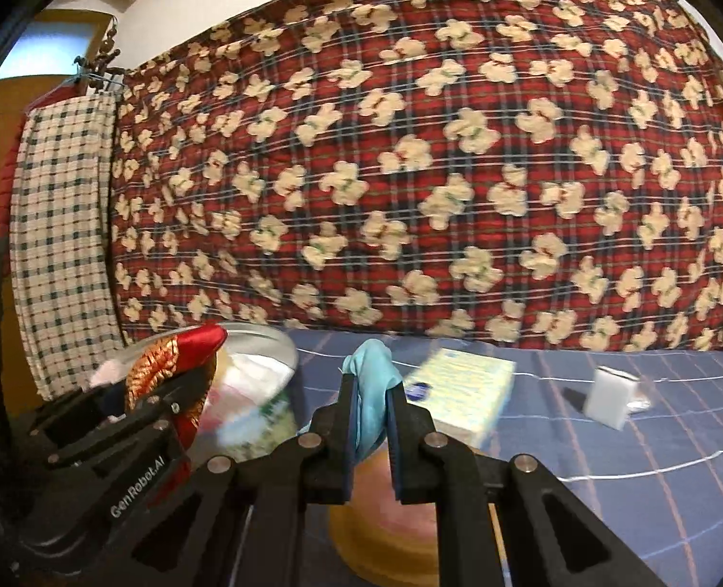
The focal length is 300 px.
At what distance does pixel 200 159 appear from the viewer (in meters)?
0.514

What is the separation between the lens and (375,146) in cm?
40.5

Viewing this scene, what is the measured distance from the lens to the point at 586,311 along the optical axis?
0.385 metres

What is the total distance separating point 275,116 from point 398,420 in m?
0.533

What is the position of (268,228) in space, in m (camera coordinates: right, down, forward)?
(-0.165, -0.117, 0.499)

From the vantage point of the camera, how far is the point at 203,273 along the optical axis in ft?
2.052

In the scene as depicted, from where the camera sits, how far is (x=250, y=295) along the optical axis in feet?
1.919

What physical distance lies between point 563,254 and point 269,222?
48.8cm

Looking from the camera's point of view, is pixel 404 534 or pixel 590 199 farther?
pixel 590 199

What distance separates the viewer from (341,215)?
0.449 m

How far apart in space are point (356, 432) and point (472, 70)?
0.493 metres

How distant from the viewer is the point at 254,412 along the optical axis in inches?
7.84

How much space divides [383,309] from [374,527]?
1.244 feet

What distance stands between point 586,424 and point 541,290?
0.228 metres

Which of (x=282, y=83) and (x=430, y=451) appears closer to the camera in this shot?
(x=430, y=451)

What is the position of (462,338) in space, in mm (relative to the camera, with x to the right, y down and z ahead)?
(166, 73, 464)

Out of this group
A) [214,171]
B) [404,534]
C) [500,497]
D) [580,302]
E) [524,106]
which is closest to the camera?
[500,497]

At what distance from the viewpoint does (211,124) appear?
0.481 meters

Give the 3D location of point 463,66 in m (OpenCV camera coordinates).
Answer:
(0.156, -0.357, 0.340)

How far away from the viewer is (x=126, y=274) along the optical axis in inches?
27.02

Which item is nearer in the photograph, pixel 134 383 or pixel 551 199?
pixel 134 383

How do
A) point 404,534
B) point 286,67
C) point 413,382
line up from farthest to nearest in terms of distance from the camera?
point 286,67 > point 413,382 > point 404,534

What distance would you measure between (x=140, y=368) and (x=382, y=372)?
0.127 m
